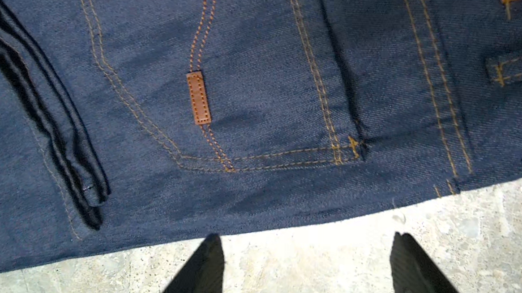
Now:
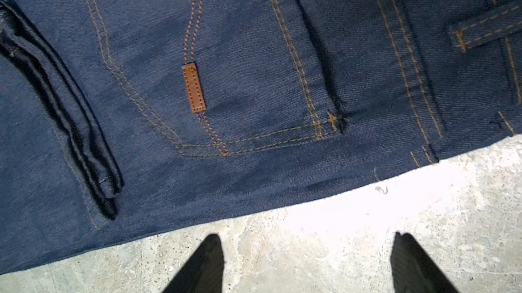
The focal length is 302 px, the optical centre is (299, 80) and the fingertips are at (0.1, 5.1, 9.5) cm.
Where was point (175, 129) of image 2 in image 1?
[174, 139]
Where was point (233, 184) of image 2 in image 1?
[238, 203]
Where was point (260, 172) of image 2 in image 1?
[269, 193]
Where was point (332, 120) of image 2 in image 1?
[353, 146]
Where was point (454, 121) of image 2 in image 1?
[485, 156]
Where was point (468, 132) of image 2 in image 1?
[494, 167]
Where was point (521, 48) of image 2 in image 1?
out of view
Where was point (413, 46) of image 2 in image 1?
[447, 75]
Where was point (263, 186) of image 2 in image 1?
[272, 208]
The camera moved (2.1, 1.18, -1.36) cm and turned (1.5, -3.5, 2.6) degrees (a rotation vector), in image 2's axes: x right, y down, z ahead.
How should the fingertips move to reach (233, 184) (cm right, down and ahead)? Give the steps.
Match in image 1: (238, 203)
Lens distortion: small
With the camera's turn undone = (238, 203) rotated by (-1.5, 3.5, -2.6) degrees = (262, 213)
Parallax in x = 262 − 233 = 29 px
Pixels from centre = 262 − 299 = -37 px
Depth = (focal length × move right − pixels from centre × move ahead) / parallax = (302 × 2.1 − (-37) × (-1.36)) / 29 = (634.2 − 50.32) / 29 = 583.88 / 29 = 20.1 cm
Right of the camera ≈ -4.4 cm
Down from the camera ≈ 6.5 cm
Offset = (right, down, depth) − fingertips = (-4.4, 6.5, 20.1) − (0.1, 5.1, 9.5) = (-4.5, 1.4, 10.6) cm
If I closed now, would that point be between the fingertips? no
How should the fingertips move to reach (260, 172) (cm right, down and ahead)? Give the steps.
Match in image 1: (269, 193)
Lens distortion: small
With the camera's turn undone = (269, 193) rotated by (-1.5, 3.5, -2.6) degrees = (293, 203)
Parallax in x = 293 − 260 = 33 px
Pixels from centre = 293 − 299 = -6 px
Depth = (focal length × move right − pixels from centre × move ahead) / parallax = (302 × 2.1 − (-6) × (-1.36)) / 33 = (634.2 − 8.16) / 33 = 626.04 / 33 = 19.0 cm
Right of the camera ≈ -2.4 cm
Down from the camera ≈ 5.4 cm
Offset = (right, down, depth) − fingertips = (-2.4, 5.4, 19.0) − (0.1, 5.1, 9.5) = (-2.5, 0.3, 9.5) cm
If I closed now, would that point be between the fingertips? no
